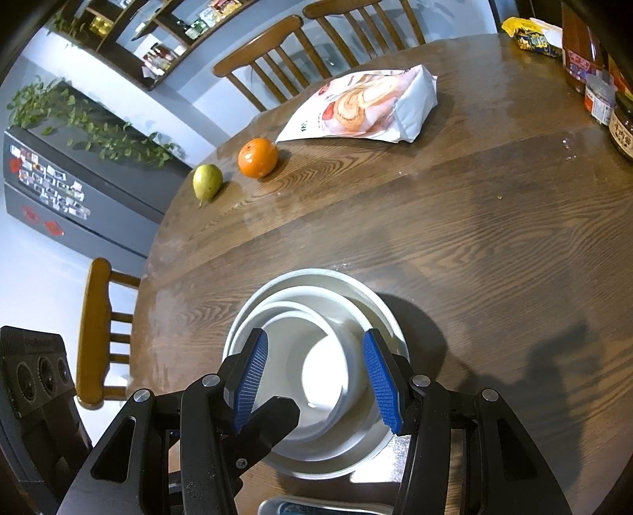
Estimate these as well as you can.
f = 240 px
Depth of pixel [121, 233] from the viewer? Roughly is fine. Roughly 40 in.
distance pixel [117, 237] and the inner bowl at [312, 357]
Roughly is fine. Roughly 56 in.
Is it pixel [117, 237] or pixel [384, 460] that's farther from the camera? Pixel [117, 237].
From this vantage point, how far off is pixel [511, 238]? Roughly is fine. Roughly 5 in.
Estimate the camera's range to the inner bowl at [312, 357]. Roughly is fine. Roughly 6 in.
